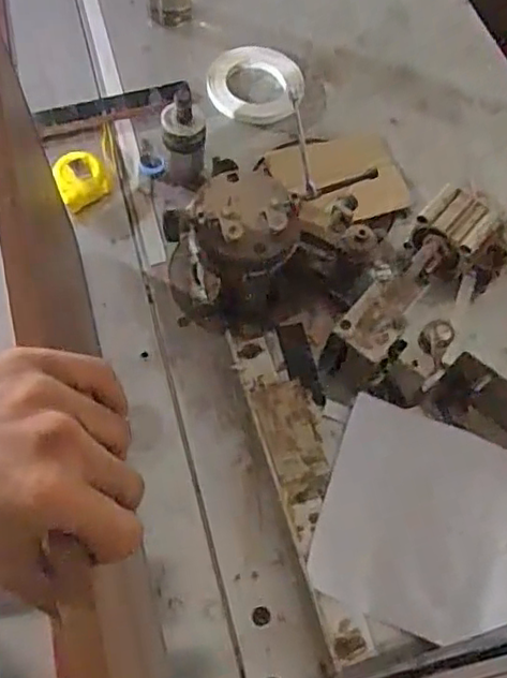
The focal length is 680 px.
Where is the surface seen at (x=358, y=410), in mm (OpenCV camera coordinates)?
(117, 78, 767)

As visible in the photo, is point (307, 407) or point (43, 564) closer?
point (43, 564)

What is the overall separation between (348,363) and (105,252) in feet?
1.084

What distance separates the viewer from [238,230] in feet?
2.255

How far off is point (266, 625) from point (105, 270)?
436mm

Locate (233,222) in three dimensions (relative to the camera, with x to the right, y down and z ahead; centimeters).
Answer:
(-2.1, -12.0, 68.7)

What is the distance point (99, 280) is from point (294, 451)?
1.052 ft

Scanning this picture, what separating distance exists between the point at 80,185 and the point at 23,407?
59.3 cm

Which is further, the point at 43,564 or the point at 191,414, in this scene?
the point at 191,414

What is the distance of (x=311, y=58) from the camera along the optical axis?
40.21 inches

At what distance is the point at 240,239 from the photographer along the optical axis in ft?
2.278

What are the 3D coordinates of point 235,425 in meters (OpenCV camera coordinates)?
(-0.020, 0.094, 0.759)

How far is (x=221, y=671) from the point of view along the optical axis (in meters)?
0.673

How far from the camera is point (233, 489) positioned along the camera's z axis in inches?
28.96

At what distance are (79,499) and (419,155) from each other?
2.690ft

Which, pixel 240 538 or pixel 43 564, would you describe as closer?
pixel 43 564

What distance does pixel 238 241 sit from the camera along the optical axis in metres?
0.698

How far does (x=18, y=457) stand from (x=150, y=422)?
462 mm

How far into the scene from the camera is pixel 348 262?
866mm

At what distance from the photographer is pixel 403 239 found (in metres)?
0.865

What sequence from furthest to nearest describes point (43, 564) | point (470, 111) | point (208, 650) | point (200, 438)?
point (470, 111), point (200, 438), point (208, 650), point (43, 564)

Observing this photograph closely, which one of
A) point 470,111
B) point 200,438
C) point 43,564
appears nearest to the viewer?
point 43,564

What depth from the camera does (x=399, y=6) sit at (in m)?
1.163
